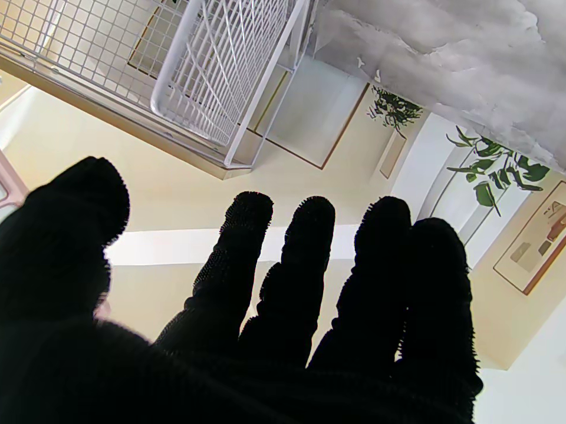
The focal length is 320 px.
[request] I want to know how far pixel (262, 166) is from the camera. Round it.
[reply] Approximately 19 inches
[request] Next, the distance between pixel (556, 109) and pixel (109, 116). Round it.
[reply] Approximately 15 inches
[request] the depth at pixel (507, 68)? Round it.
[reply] Approximately 11 inches
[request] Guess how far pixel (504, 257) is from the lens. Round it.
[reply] Approximately 20 inches
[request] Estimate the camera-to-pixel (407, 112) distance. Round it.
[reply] Approximately 20 inches
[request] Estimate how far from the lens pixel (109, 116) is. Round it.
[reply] Approximately 9 inches
